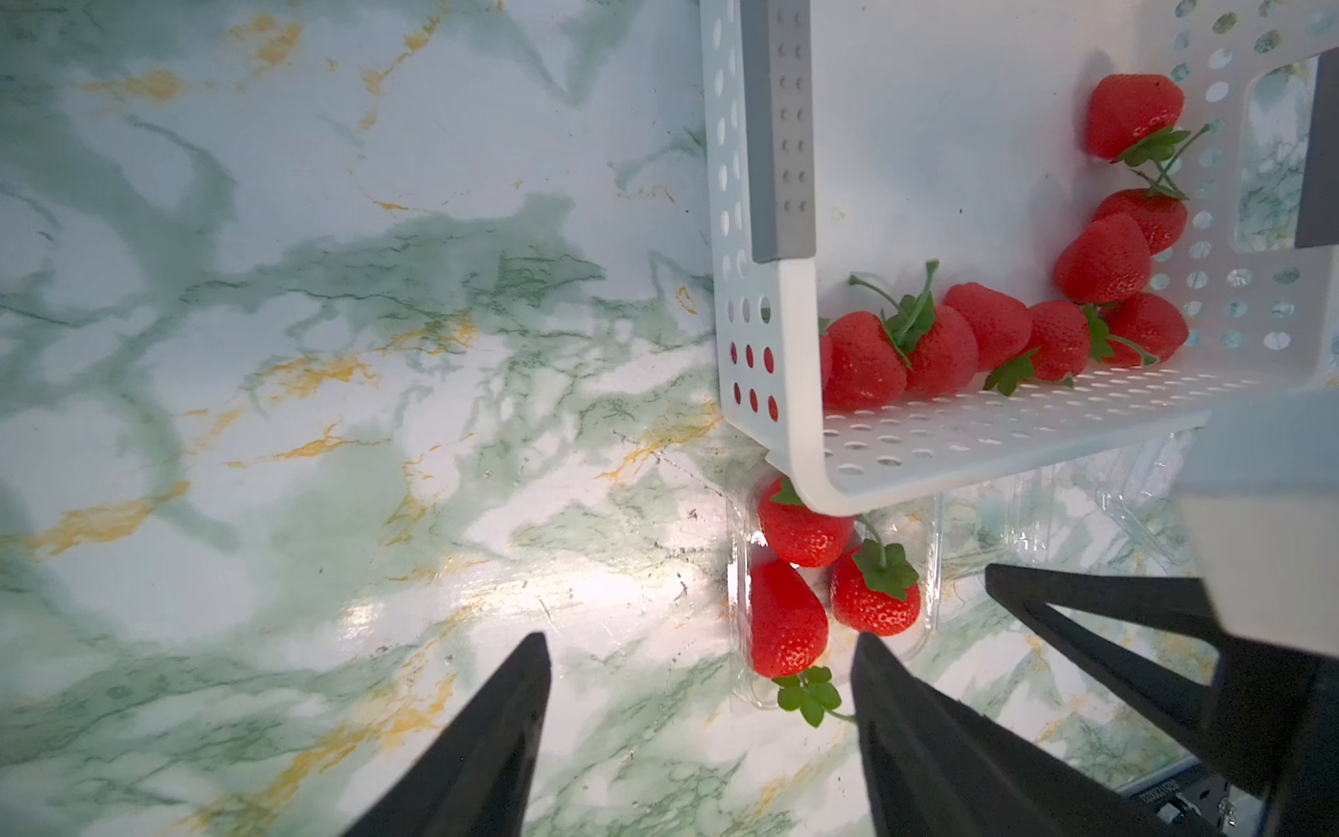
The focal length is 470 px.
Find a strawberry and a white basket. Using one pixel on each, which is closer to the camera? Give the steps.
Strawberry: at (806, 536), depth: about 19.7 cm
White basket: at (955, 176), depth: about 23.2 cm
Comparison: 19.7 < 23.2
Closer: strawberry
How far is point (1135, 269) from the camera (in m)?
0.236
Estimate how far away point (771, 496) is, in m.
0.207
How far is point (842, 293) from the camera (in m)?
0.217
